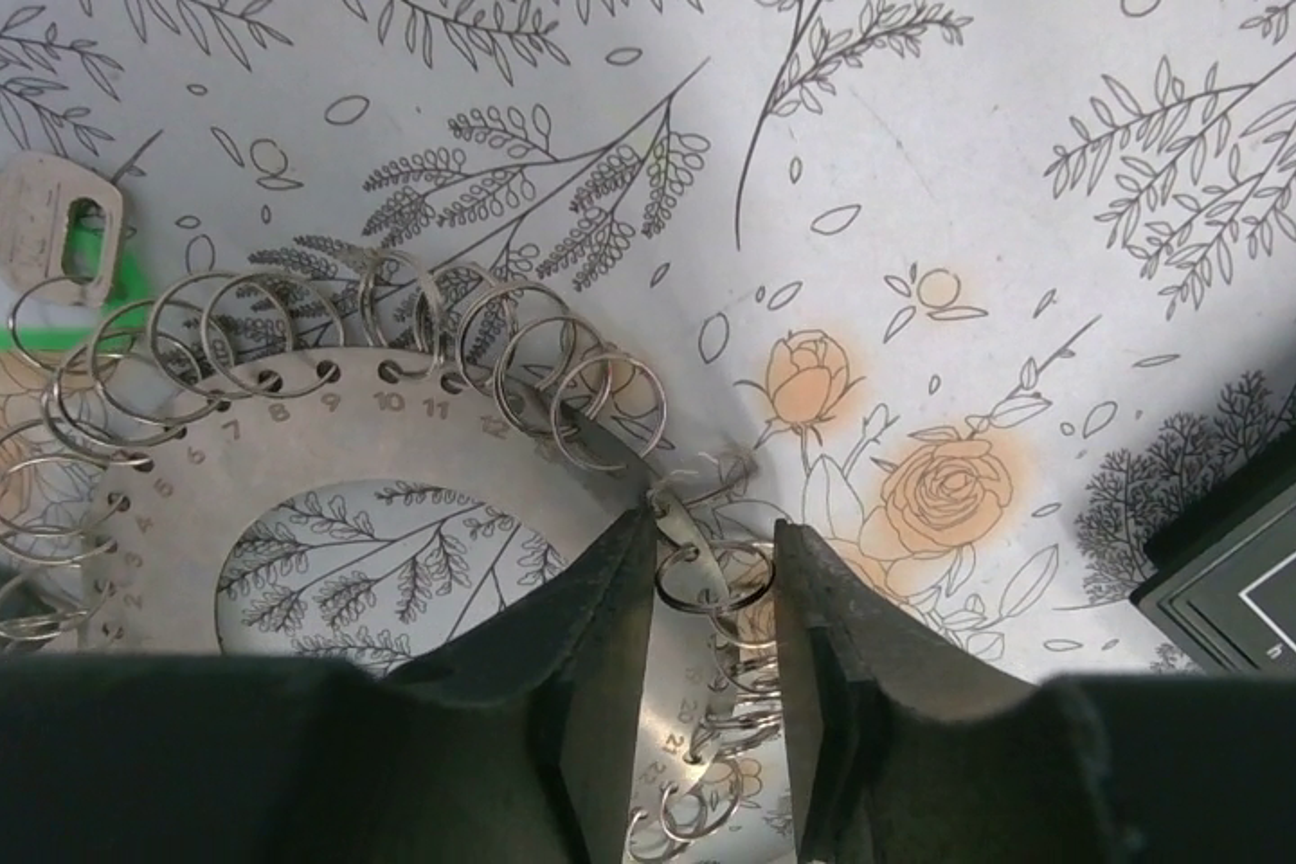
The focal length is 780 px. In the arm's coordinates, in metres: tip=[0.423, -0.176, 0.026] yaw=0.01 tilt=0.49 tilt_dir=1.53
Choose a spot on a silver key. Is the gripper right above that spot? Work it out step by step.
Silver key: pixel (18, 202)
Spot straight below the gripper: (718, 507)
Gap right in the picture ≈ -0.121 m
Gap up in the picture ≈ 0.061 m
Picture right, in the arm's axes = (cos(yaw), sin(yaw)) = (cos(0.01), sin(0.01)) = (1.000, 0.010)
Picture up, in the arm's axes = (-sin(yaw), cos(yaw)) = (-0.010, 1.000)
Move = gap right × picture right + gap up × picture up = -0.121 × (1.000, 0.010) + 0.061 × (-0.010, 1.000) = (-0.122, 0.060) m
Goal = tip + move = (0.423, -0.176) + (-0.122, 0.060) = (0.301, -0.116) m
Length of the move = √((-0.122)² + 0.060²) = 0.136 m
Lined up (within 0.02 m)? 0.136 ≥ 0.02, so no
